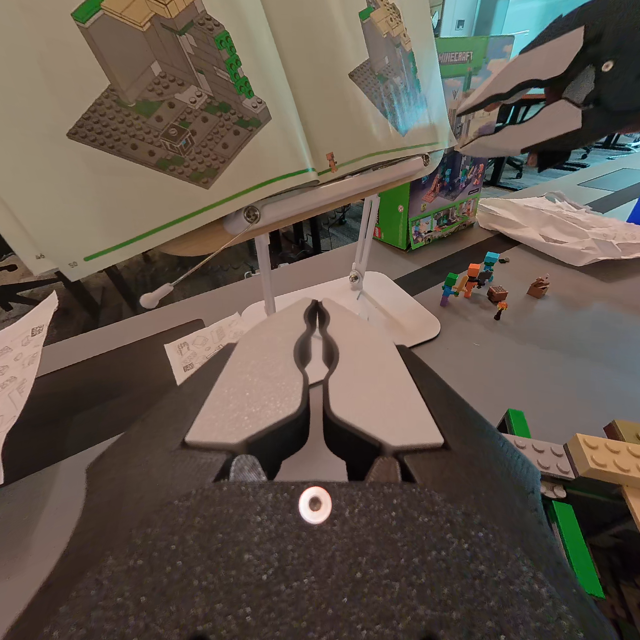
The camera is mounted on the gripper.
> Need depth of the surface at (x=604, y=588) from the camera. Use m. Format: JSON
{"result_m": 0.153}
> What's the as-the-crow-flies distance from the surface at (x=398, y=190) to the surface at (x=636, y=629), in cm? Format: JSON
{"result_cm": 46.9}
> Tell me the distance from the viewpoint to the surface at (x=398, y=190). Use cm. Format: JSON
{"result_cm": 42.8}
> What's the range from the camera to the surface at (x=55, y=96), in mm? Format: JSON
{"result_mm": 133}
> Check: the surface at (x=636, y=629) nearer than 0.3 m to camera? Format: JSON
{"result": true}
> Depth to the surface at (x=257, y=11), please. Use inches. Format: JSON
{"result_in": 6.6}
